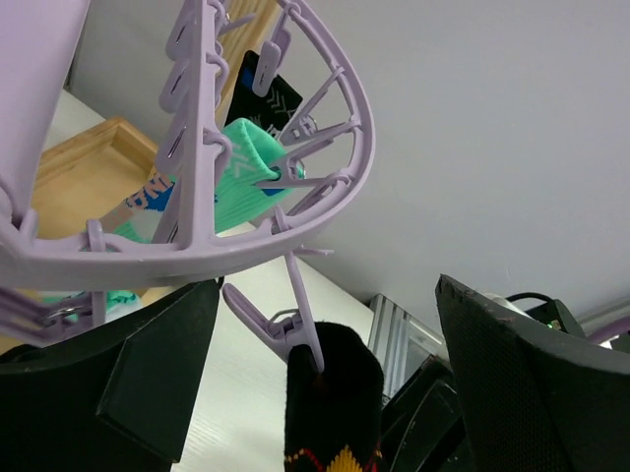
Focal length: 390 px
[request] Work out how far the gripper fingertips are from the mint-green sock at (248, 179). I need it in centimetres. Number only.
[reply] 11.5
